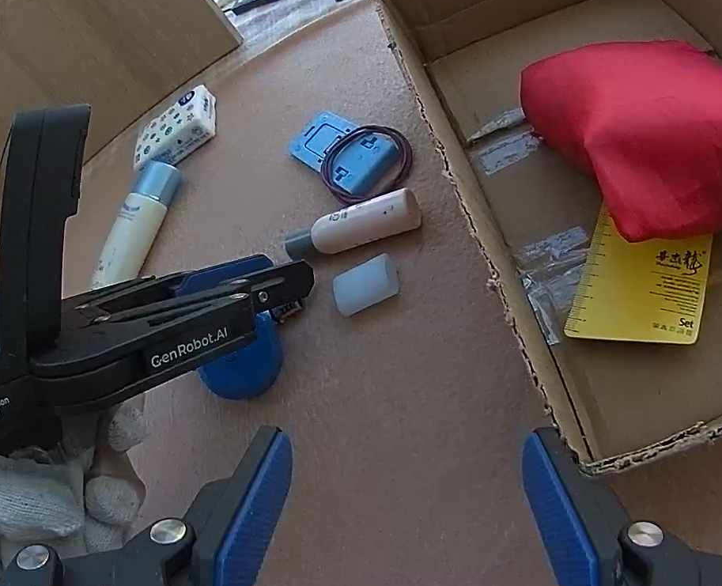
Depth to the yellow card at (640, 292), please. Use m.

0.156 metres.

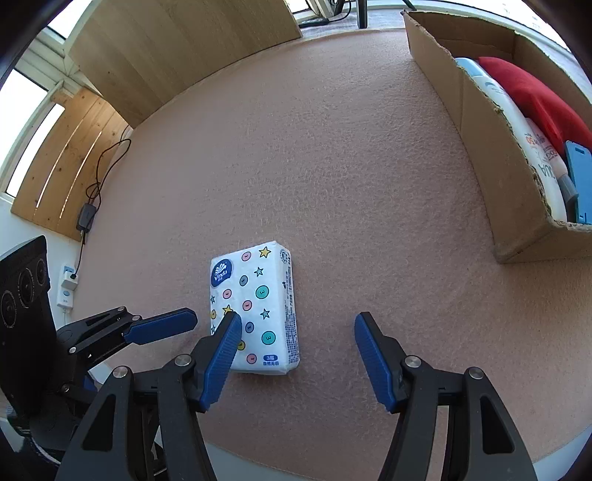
Depth to the white Vinda tissue pack at (255, 307), please. Use m.

0.121 metres.

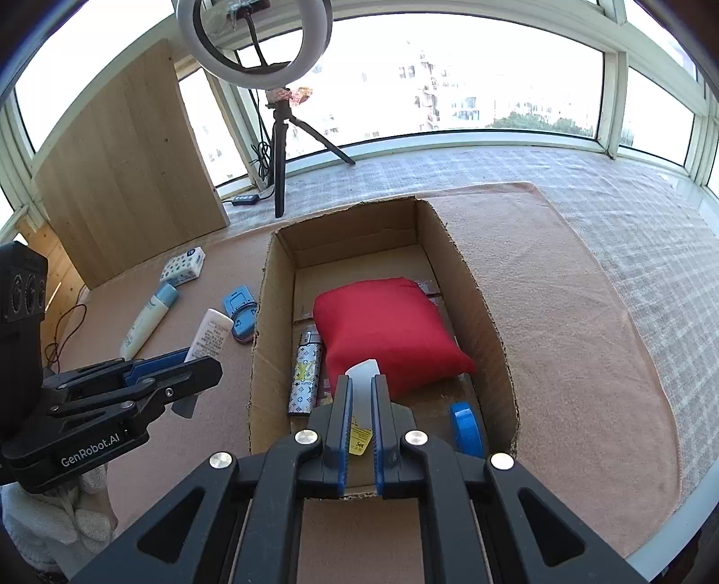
Depth to the surface at (539, 301), please. Use m.

0.239 metres.

